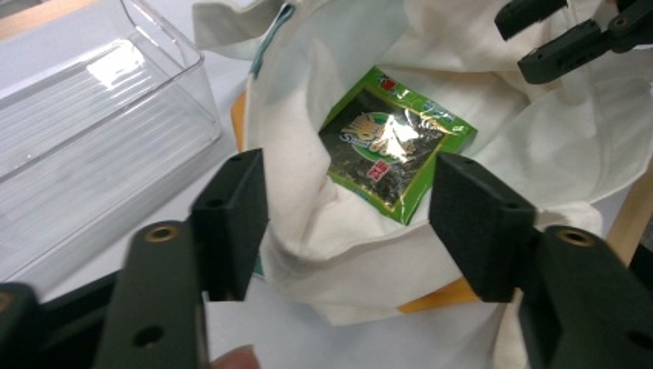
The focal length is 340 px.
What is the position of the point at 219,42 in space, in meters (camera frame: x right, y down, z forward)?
(-0.059, -0.079, 0.184)

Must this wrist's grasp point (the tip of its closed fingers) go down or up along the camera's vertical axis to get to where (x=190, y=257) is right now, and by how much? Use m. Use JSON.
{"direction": "down", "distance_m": 0.019}

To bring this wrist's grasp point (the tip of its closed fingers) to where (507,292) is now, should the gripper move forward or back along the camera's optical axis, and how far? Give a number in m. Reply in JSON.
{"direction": "back", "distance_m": 0.024}

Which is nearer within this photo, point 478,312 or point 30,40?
point 478,312

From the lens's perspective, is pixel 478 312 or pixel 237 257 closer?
pixel 237 257

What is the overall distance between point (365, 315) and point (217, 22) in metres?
0.192

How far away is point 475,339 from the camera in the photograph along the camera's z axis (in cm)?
22.3

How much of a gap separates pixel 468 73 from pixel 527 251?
0.976ft

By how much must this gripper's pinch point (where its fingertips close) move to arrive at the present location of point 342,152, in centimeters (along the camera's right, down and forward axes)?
(0.8, -2.0, 15.0)

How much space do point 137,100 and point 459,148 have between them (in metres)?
0.232

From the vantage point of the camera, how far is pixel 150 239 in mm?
73

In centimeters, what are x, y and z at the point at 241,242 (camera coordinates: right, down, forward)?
(-2.1, 1.4, 8.3)

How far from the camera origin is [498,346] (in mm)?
208

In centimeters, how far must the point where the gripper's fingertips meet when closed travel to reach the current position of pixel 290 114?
6.9

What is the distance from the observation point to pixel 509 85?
12.89 inches

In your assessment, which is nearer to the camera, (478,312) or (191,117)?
(478,312)

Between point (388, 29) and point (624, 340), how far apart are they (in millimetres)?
276

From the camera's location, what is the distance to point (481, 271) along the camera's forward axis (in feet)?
0.279

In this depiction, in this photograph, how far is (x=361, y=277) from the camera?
166mm

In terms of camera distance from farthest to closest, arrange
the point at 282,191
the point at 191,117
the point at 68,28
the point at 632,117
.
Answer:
1. the point at 68,28
2. the point at 191,117
3. the point at 632,117
4. the point at 282,191

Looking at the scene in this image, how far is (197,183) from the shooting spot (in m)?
0.255

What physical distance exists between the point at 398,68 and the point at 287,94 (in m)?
0.186

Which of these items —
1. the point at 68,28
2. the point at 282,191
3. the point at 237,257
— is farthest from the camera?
the point at 68,28

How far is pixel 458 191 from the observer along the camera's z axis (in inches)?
3.80

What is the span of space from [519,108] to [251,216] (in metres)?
0.315

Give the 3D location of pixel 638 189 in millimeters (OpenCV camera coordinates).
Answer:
(284, 5, 303)

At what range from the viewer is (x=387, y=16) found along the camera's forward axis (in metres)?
0.269
